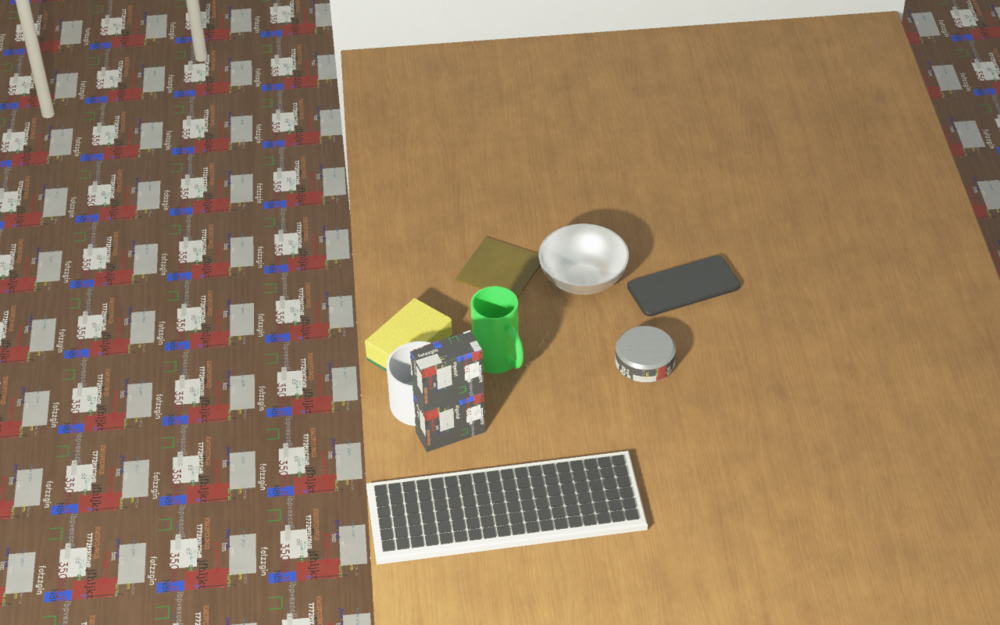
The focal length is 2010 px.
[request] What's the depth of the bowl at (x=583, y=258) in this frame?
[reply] 9.9 feet
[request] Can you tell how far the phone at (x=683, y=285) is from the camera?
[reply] 9.7 feet
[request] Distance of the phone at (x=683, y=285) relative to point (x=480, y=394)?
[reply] 1.4 feet
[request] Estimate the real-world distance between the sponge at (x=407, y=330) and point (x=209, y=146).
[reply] 5.6 feet
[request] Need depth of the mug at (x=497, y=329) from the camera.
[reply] 9.2 feet
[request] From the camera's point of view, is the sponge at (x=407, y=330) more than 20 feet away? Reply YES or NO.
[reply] NO
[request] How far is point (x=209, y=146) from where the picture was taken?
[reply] 14.6 feet
